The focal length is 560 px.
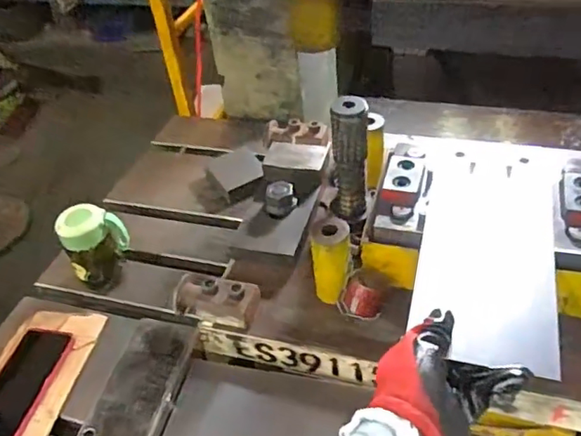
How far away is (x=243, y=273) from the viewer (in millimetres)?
678

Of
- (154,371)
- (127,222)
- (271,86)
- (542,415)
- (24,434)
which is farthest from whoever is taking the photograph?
(271,86)

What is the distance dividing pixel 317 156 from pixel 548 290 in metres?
0.338

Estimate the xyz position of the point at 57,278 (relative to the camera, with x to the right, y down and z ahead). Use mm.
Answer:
(-373, 97, 897)

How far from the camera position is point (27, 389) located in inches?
28.27

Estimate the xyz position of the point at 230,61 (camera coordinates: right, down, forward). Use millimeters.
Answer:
(-119, -307, 1093)

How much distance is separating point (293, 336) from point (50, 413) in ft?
1.056

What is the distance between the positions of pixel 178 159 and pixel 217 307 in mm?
540

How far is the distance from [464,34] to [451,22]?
14 millimetres

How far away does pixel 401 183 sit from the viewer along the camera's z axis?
0.612 m

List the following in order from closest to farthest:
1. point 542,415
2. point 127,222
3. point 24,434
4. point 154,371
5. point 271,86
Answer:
point 542,415 < point 154,371 < point 24,434 < point 127,222 < point 271,86

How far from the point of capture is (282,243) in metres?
0.679

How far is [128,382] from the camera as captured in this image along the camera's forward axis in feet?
1.875

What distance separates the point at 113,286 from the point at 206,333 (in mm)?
320

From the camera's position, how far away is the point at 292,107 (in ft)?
3.616

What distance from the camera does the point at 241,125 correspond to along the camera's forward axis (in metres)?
1.204

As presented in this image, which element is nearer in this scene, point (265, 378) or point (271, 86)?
point (265, 378)

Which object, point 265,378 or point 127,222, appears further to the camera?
point 127,222

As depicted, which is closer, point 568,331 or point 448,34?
point 448,34

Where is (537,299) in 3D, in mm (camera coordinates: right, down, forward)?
(219, 72, 496)

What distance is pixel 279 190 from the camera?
69.8cm

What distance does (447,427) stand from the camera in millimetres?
404

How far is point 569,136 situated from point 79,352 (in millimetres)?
1162
